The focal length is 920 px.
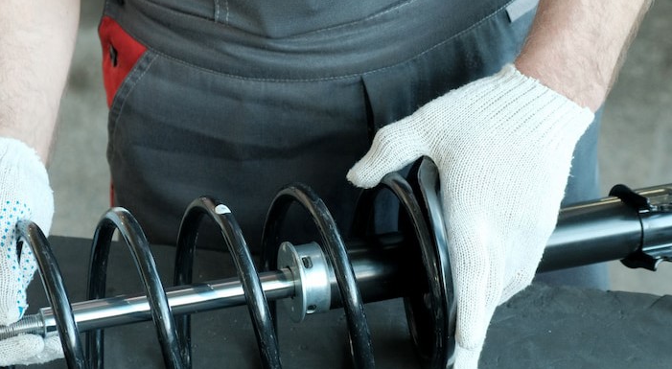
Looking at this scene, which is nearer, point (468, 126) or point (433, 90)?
point (468, 126)

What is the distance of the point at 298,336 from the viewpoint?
2.76 ft

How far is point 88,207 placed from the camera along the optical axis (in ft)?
9.28

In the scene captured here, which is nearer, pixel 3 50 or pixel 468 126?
pixel 468 126

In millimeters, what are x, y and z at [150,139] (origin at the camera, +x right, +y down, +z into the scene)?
(-233, -57, 1155)

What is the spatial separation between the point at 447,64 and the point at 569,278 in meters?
0.32

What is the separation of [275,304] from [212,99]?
1.12 feet

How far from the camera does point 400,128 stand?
0.84 metres

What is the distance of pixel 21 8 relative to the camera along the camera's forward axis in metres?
1.06

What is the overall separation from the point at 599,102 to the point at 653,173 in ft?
6.53

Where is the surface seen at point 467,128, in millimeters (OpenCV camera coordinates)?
(117, -50, 824)

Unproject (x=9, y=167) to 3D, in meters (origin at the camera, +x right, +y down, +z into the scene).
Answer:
(-0.31, -0.02, 0.87)

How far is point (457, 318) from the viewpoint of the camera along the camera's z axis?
29.1 inches

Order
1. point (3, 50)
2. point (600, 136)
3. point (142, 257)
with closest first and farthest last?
point (142, 257), point (3, 50), point (600, 136)

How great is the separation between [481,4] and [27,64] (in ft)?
1.75

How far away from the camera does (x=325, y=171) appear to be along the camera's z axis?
3.71ft

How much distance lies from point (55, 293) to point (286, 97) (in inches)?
18.2

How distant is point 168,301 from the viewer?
0.71 meters

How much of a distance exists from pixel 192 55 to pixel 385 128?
1.11ft

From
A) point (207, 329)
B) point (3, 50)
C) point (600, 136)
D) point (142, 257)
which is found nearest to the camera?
point (142, 257)

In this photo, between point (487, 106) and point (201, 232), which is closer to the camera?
point (487, 106)

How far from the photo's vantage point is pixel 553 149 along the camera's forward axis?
829 millimetres

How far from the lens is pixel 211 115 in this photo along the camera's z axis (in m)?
1.11
